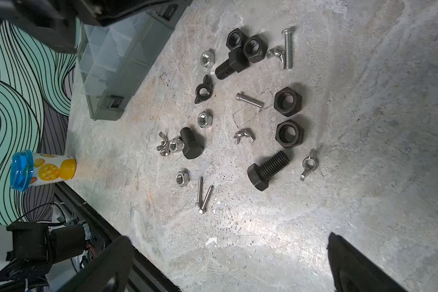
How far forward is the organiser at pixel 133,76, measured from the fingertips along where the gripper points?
30.1 centimetres
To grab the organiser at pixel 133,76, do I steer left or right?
left
